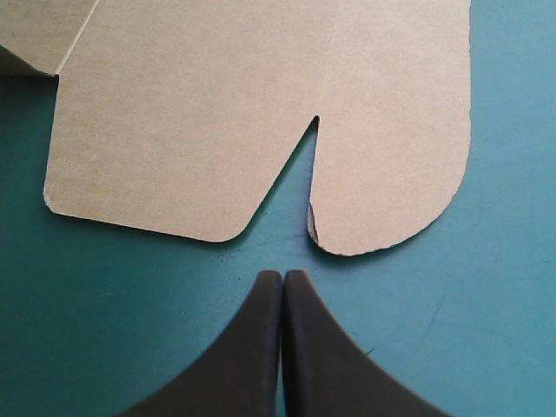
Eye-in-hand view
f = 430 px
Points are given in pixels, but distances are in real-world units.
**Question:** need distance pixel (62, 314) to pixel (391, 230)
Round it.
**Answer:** ~19 cm.

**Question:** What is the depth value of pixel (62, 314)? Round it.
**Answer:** ~23 cm.

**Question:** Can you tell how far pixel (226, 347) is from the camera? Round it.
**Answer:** ~8 cm.

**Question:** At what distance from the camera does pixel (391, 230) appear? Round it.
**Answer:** ~25 cm.

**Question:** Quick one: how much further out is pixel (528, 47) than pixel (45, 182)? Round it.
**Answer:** ~5 cm.

